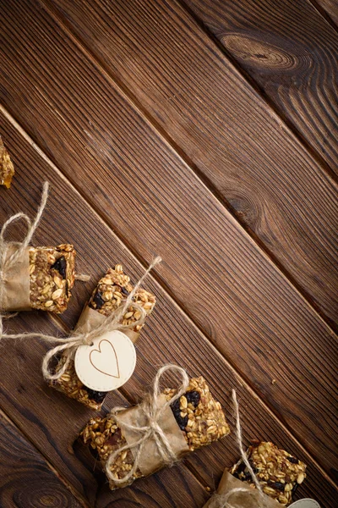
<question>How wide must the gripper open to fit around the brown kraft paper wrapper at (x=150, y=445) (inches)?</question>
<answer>About 1.5 in.</answer>
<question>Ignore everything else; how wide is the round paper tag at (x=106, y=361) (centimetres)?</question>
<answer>About 4.3 cm.</answer>
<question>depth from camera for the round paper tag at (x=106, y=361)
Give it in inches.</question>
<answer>About 18.3 in.</answer>
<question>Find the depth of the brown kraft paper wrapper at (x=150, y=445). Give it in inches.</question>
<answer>About 18.6 in.</answer>
